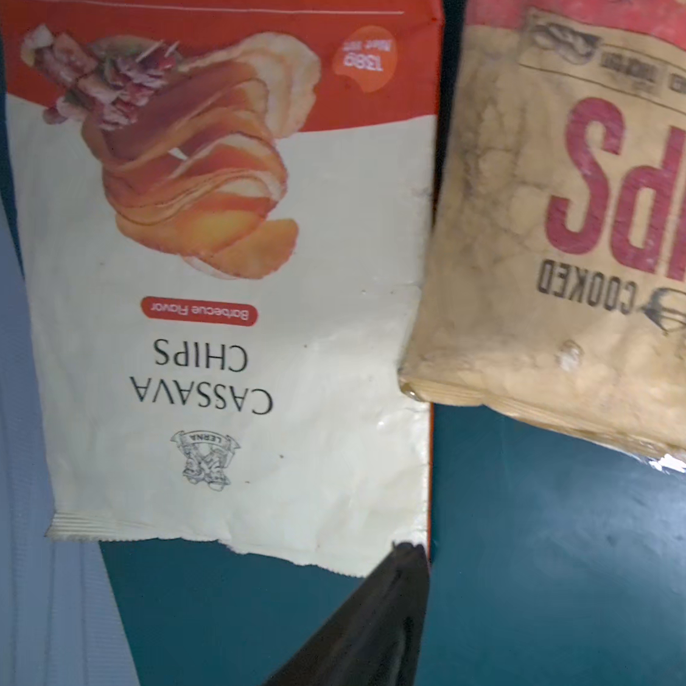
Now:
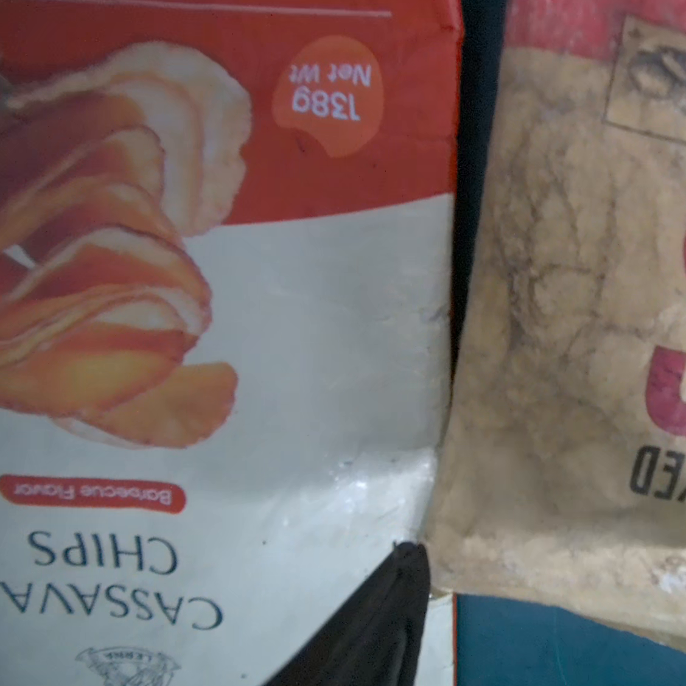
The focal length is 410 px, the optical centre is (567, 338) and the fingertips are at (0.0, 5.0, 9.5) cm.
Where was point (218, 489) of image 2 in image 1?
[279, 309]
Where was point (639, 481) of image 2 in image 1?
[543, 284]
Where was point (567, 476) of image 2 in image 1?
[498, 280]
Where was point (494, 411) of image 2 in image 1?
[454, 241]
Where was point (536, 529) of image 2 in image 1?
[479, 320]
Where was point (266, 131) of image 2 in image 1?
[328, 78]
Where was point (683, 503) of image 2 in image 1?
[572, 300]
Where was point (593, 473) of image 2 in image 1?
[514, 278]
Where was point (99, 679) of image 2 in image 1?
[183, 458]
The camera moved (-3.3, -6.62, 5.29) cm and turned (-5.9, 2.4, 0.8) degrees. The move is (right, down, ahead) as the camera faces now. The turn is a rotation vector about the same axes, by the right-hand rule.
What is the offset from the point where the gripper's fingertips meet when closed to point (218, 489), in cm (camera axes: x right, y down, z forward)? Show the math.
Match in image 1: (279, 309)
Lens distortion: small
Corrected for the turn = (279, 309) rotated by (5.9, -2.4, -0.8) degrees = (248, 269)
Parallax in y = 269 − 489 = -220 px
Pixels from centre = 269 − 338 = -69 px
Depth = (focal length × move down − pixels from centre × move ahead) / parallax = (410 × (-6.62) − (-69) × 5.29) / (-220) = (-2714.2 − (-365.01)) / (-220) = -2349.19 / (-220) = 10.7 cm
Right of the camera ≈ -9.2 cm
Down from the camera ≈ 3.7 cm
Offset = (right, down, depth) − fingertips = (-9.2, 3.7, 10.7) − (0.0, 5.0, 9.5) = (-9.2, -1.3, 1.2) cm
Would the fingertips close on that exact spot? no
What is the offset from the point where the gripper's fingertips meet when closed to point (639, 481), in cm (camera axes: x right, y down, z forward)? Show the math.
Match in image 1: (543, 284)
Lens distortion: small
Corrected for the turn = (543, 284) rotated by (5.9, -2.4, -0.8) degrees = (524, 241)
Parallax in y = 241 − 481 = -240 px
Pixels from centre = 241 − 338 = -97 px
Depth = (focal length × move down − pixels from centre × move ahead) / parallax = (410 × (-6.62) − (-97) × 5.29) / (-240) = (-2714.2 − (-513.13)) / (-240) = -2201.07 / (-240) = 9.2 cm
Right of the camera ≈ 1.6 cm
Down from the camera ≈ 3.0 cm
Offset = (right, down, depth) − fingertips = (1.6, 3.0, 9.2) − (0.0, 5.0, 9.5) = (1.6, -2.0, -0.3) cm
Would the fingertips close on that exact spot? no
